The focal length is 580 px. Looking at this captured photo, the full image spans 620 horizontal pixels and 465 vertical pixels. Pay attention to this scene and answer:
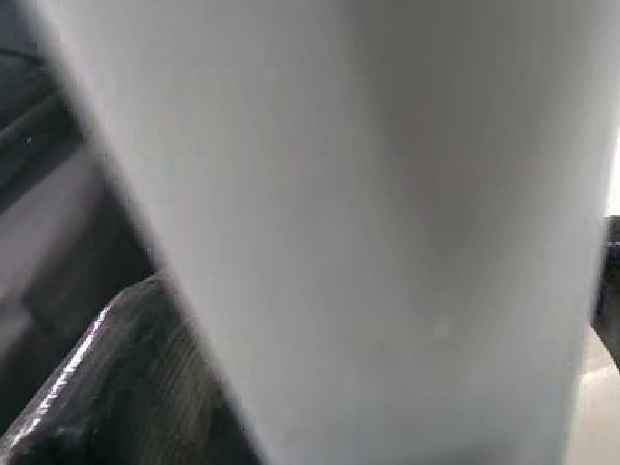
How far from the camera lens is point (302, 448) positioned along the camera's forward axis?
0.225 ft

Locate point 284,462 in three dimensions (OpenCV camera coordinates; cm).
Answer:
(-0.3, 2.8, 7.2)

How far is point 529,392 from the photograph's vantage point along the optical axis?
0.219ft

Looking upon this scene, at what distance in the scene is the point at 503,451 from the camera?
0.068 metres

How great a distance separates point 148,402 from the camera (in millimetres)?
66

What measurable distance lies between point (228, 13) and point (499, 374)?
0.153ft

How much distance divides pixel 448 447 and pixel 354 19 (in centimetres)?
4.7

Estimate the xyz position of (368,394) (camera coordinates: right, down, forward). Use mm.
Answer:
(6, 17, 61)

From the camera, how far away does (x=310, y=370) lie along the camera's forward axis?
62mm

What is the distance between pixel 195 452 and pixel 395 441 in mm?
25

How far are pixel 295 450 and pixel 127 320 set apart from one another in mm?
25

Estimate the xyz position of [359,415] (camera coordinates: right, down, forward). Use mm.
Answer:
(5, 20, 63)

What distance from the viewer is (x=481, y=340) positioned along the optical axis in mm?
60

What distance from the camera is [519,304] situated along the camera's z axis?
0.061 m

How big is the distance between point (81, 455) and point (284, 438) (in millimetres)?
22

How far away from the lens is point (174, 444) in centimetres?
6.9

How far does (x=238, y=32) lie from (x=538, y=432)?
5.8cm

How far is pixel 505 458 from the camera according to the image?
6.9 cm
